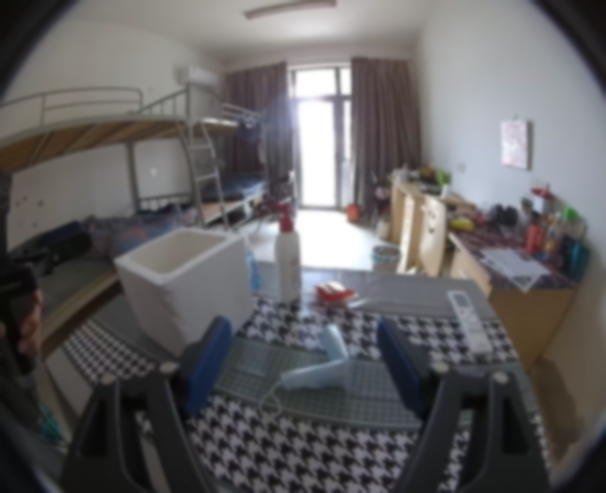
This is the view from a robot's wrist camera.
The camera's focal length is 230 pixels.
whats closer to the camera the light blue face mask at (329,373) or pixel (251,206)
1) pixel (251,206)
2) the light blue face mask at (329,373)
2

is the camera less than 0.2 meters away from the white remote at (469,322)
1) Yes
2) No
2

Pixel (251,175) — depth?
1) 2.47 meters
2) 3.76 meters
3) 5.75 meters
2

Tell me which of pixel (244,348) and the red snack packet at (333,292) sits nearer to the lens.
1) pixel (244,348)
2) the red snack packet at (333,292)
1

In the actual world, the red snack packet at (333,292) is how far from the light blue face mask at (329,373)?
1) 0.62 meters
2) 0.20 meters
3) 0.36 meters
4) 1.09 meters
2

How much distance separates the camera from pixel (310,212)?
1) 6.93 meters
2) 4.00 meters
2

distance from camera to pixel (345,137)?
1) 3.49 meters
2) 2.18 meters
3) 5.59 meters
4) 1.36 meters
1

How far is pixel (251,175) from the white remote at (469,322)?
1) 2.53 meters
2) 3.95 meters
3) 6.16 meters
2

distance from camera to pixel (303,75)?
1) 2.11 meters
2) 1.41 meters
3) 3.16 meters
3

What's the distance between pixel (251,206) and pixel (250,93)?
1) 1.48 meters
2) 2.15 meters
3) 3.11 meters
2

